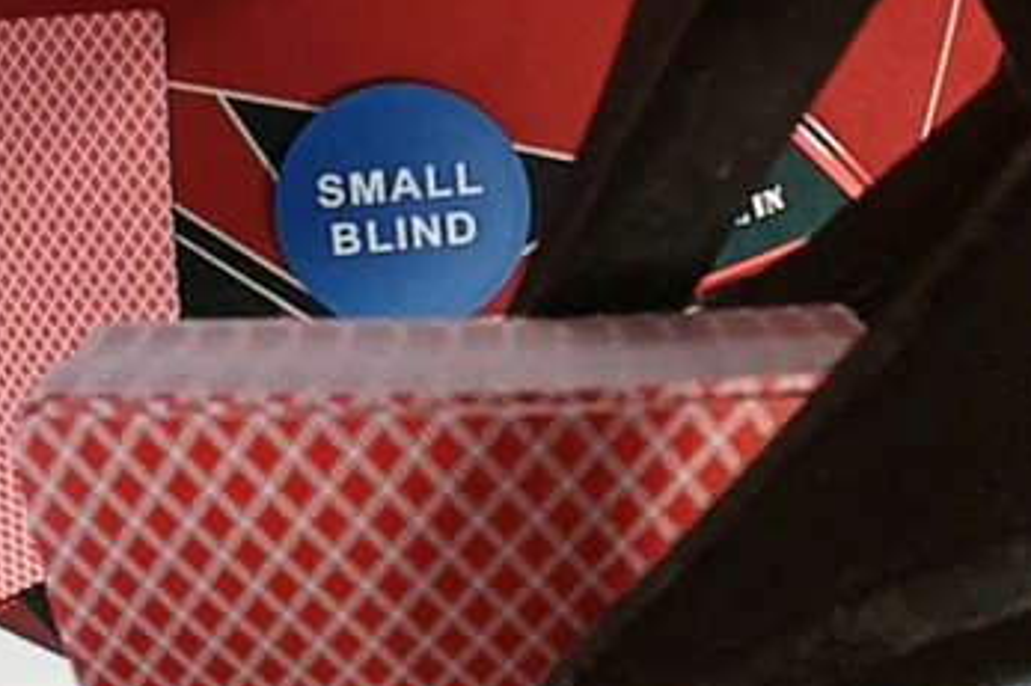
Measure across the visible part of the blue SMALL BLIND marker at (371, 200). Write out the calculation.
Actual size ≈ 4.8 cm
Endpoints: (277, 200), (530, 200)
Apparent size = 530 - 277 = 253 px
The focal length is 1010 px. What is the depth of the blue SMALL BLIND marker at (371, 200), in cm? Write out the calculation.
Distance from the camera = focal length × actual size / apparent size = 1010 × 4.8 / 253 = 19.2 cm
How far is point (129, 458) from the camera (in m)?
0.064
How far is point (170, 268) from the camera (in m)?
0.193
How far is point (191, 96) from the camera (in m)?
0.185
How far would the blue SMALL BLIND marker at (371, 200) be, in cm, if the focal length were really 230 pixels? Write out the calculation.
Distance from the camera = focal length × actual size / apparent size = 230 × 4.8 / 253 = 4.4 cm
